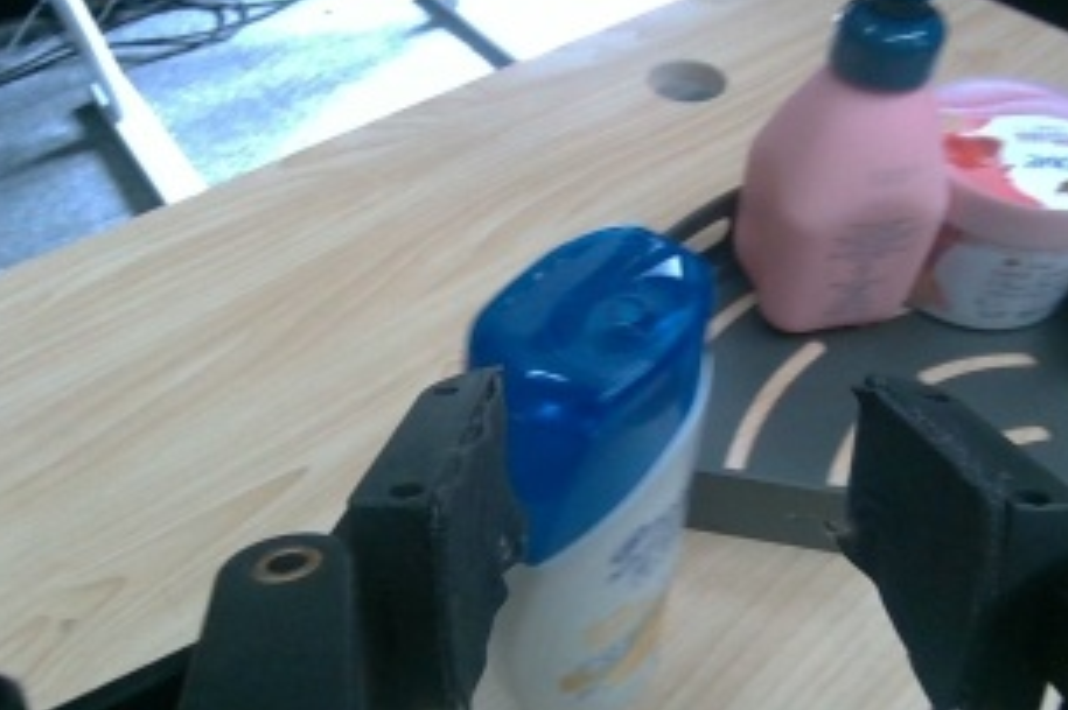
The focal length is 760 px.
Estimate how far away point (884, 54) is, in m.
0.254
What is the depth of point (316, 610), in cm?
6.4
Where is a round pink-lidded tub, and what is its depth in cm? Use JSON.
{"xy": [1017, 197], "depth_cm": 29.6}
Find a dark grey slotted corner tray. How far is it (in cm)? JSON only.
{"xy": [1062, 389], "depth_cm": 32.8}
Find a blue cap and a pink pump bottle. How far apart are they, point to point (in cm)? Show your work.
Blue cap: at (600, 473), depth ~ 11.5 cm
Pink pump bottle: at (842, 211), depth ~ 28.4 cm
Offset across the image ~ 12.1 cm
Depth offset = 28.4 - 11.5 = 16.9 cm
Straight-line distance = sqrt(offset across the image**2 + depth offset**2) = sqrt(12.1**2 + 16.9**2) = 20.8 cm
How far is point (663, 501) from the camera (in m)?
0.149
